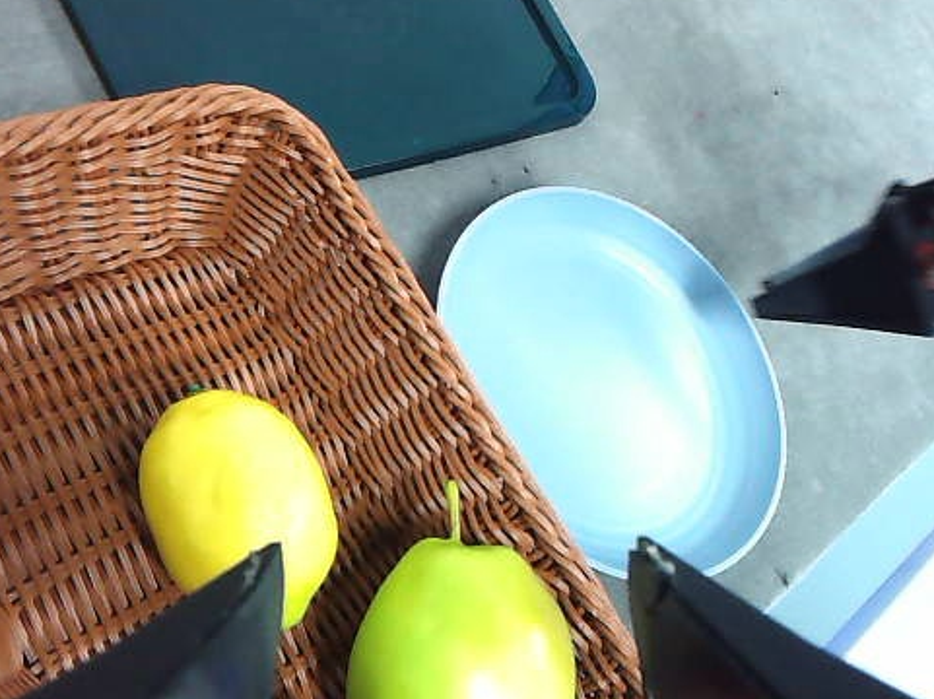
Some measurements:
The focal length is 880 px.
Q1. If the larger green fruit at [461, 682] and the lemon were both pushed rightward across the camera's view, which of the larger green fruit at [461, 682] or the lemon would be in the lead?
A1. the larger green fruit

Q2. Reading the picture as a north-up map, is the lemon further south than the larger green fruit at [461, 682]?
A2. no

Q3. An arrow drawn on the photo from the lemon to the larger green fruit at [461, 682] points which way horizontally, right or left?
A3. right

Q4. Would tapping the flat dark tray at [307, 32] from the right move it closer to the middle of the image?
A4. no

